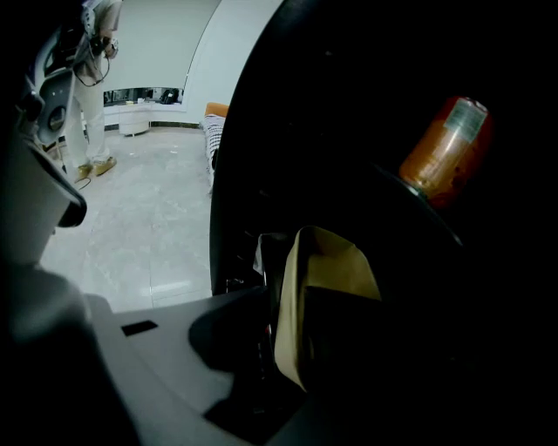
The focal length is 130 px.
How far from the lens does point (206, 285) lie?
48.0 cm

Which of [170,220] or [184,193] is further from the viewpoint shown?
[184,193]

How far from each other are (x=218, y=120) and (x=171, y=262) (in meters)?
1.342

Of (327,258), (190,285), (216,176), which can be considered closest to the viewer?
(216,176)

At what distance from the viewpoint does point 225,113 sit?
1251 millimetres

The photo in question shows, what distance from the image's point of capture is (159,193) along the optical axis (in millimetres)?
670

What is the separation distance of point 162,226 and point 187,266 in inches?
10.82

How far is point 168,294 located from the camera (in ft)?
1.260

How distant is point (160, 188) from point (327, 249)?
107.0cm

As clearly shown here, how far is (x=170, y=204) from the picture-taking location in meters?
0.659

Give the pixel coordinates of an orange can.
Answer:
[445,148]

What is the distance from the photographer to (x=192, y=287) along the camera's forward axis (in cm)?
44.7

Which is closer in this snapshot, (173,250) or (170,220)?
(173,250)

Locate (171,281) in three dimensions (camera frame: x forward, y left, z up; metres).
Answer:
(0.421, 0.455, -0.243)

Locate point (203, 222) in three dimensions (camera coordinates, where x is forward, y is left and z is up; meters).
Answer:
(0.682, 0.444, 0.001)

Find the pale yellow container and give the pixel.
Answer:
[335, 270]

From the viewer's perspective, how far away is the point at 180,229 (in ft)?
1.935

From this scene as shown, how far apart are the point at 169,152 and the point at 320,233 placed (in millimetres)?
1672

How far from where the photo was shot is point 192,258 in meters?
0.528
